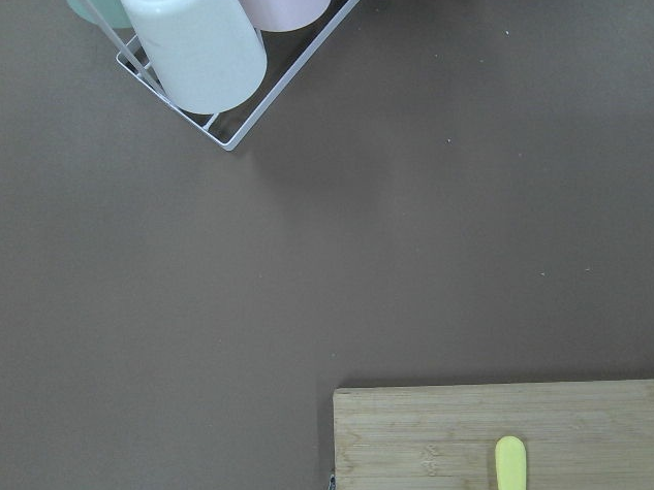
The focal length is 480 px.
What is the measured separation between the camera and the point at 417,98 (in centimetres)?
41.3

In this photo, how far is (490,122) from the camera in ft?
1.33

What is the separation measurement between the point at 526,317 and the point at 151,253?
312 millimetres

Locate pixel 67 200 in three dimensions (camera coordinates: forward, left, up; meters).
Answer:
(0.418, 0.225, 0.039)

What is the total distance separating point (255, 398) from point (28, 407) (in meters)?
0.19

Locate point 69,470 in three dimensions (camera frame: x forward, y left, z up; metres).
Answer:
(0.385, 0.207, -0.182)

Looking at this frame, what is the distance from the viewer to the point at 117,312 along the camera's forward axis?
0.40 metres

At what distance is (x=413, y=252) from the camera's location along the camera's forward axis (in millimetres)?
395

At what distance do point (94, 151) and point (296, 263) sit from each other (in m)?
0.20

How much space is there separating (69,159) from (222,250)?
0.16 metres

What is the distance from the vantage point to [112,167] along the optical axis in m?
0.42

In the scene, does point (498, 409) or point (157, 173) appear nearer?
point (498, 409)

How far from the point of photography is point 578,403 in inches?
13.96

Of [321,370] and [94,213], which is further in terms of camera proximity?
[94,213]

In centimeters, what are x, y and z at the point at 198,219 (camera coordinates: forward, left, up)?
(40.9, 10.9, 2.2)

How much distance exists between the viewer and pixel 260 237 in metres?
0.40

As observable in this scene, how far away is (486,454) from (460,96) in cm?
28.8

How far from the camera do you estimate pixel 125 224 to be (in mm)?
412

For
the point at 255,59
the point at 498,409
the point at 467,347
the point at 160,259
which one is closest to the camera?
the point at 255,59

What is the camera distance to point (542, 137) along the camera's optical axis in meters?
0.40

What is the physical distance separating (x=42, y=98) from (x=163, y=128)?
11.8 centimetres

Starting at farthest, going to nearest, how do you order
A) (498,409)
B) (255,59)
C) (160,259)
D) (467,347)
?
(160,259), (467,347), (498,409), (255,59)

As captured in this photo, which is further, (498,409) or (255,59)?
(498,409)
